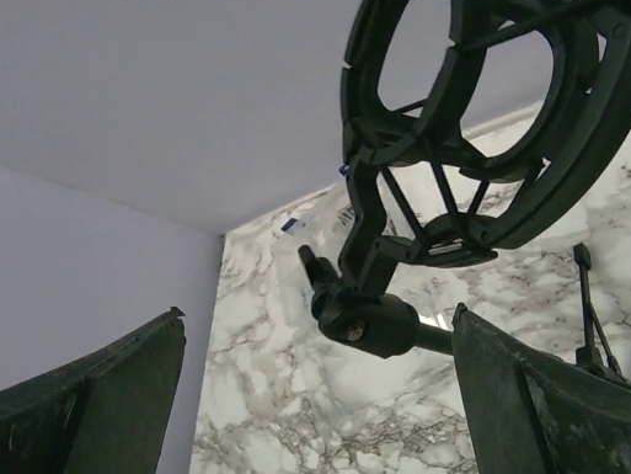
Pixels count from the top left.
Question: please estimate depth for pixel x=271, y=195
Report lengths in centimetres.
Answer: 73.4 centimetres or so.

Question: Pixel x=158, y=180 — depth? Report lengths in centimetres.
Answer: 72.9 centimetres.

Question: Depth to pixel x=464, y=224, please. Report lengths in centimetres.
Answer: About 11.1 centimetres from the camera.

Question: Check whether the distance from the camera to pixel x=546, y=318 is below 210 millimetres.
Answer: Nope

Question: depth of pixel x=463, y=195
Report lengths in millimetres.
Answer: Somewhere near 497 millimetres.

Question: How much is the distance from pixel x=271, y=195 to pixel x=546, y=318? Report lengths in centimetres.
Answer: My estimate is 44.9 centimetres.

